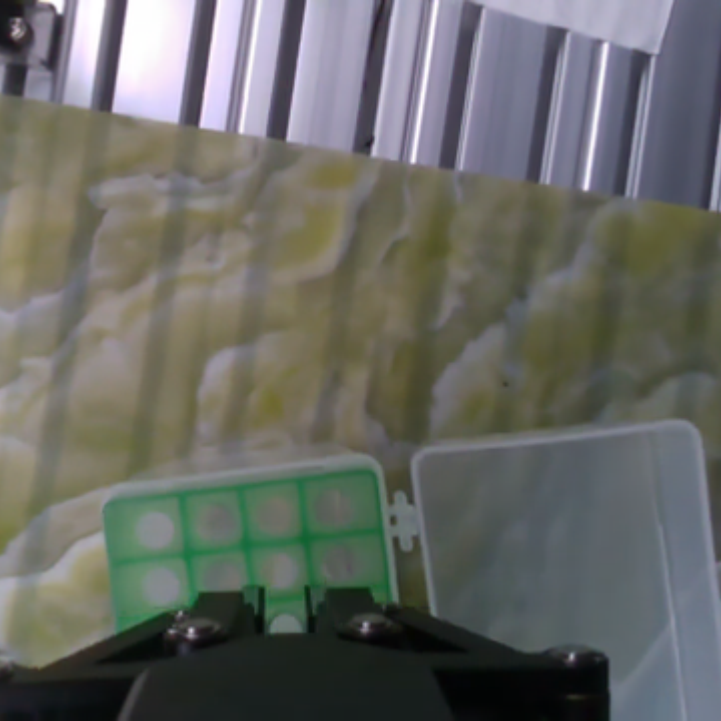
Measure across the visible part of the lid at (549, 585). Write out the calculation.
Physical span ≈ 12.5 cm
Opposite edges: (432, 598), (714, 567)
Apparent span = √((714 - 432)² + (598 - 567)²) = 284 px
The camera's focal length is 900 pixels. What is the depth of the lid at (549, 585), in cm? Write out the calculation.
Depth = focal length × physical span / apparent span = 900 × 12.5 / 284 = 39.6 cm
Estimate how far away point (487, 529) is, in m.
0.405
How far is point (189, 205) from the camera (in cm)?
40.6
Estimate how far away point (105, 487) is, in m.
0.401
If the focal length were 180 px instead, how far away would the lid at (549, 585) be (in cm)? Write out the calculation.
Depth = focal length × physical span / apparent span = 180 × 12.5 / 284 = 7.9 cm
